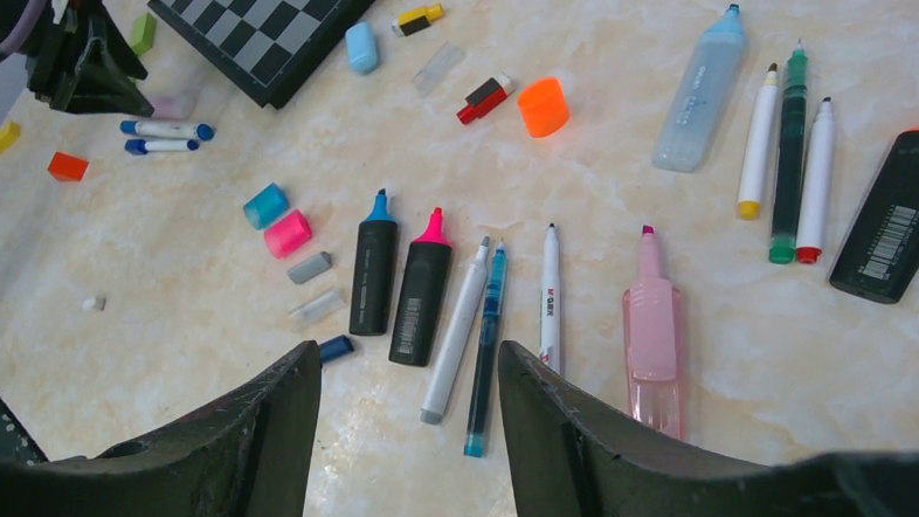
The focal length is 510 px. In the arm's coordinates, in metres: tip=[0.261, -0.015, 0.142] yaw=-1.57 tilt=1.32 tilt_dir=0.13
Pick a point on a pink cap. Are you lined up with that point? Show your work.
Pink cap: at (287, 234)
Where the gripper would land if lowered straight down: (524, 421)
Gap right in the image ~ -0.160 m
Gap up in the image ~ 0.139 m
Image right, in the arm's axes = (cos(yaw), sin(yaw)) = (cos(-1.57), sin(-1.57)) = (0.001, -1.000)
Image up, in the arm's axes = (-sin(yaw), cos(yaw)) = (1.000, 0.001)
Move = gap right * image right + gap up * image up = -0.160 * (0.001, -1.000) + 0.139 * (1.000, 0.001) = (0.139, 0.160) m
Goal = tip + move = (0.261, -0.015) + (0.139, 0.160) = (0.400, 0.145) m
Length of the move = sqrt(0.139**2 + 0.160**2) = 0.212 m
Lined up (within 0.02 m)? 0.212 >= 0.02, so no
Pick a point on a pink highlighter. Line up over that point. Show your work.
Pink highlighter: at (651, 298)
Where the gripper would land if lowered straight down: (524, 421)
Gap right in the image ~ 0.070 m
Gap up in the image ~ 0.050 m
Image right, in the arm's axes = (cos(yaw), sin(yaw)) = (cos(-1.57), sin(-1.57)) = (0.001, -1.000)
Image up, in the arm's axes = (-sin(yaw), cos(yaw)) = (1.000, 0.001)
Move = gap right * image right + gap up * image up = 0.070 * (0.001, -1.000) + 0.050 * (1.000, 0.001) = (0.050, -0.070) m
Goal = tip + move = (0.261, -0.015) + (0.050, -0.070) = (0.311, -0.085) m
Length of the move = sqrt(0.050**2 + (-0.070)**2) = 0.086 m
Already lined up (within 0.02 m)? 0.086 >= 0.02, so no
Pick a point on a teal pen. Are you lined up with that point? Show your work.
Teal pen: at (497, 280)
Where the gripper would land if lowered straight down: (524, 421)
Gap right in the image ~ -0.007 m
Gap up in the image ~ 0.077 m
Image right, in the arm's axes = (cos(yaw), sin(yaw)) = (cos(-1.57), sin(-1.57)) = (0.001, -1.000)
Image up, in the arm's axes = (-sin(yaw), cos(yaw)) = (1.000, 0.001)
Move = gap right * image right + gap up * image up = -0.007 * (0.001, -1.000) + 0.077 * (1.000, 0.001) = (0.077, 0.007) m
Goal = tip + move = (0.261, -0.015) + (0.077, 0.007) = (0.338, -0.008) m
Length of the move = sqrt(0.077**2 + 0.007**2) = 0.077 m
Lined up (within 0.02 m)? 0.077 >= 0.02, so no
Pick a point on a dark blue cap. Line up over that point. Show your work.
Dark blue cap: at (334, 347)
Where the gripper would land if lowered straight down: (524, 421)
Gap right in the image ~ -0.114 m
Gap up in the image ~ 0.050 m
Image right, in the arm's axes = (cos(yaw), sin(yaw)) = (cos(-1.57), sin(-1.57)) = (0.001, -1.000)
Image up, in the arm's axes = (-sin(yaw), cos(yaw)) = (1.000, 0.001)
Move = gap right * image right + gap up * image up = -0.114 * (0.001, -1.000) + 0.050 * (1.000, 0.001) = (0.050, 0.114) m
Goal = tip + move = (0.261, -0.015) + (0.050, 0.114) = (0.311, 0.099) m
Length of the move = sqrt(0.050**2 + 0.114**2) = 0.124 m
Already lined up (within 0.02 m)? 0.124 >= 0.02, so no
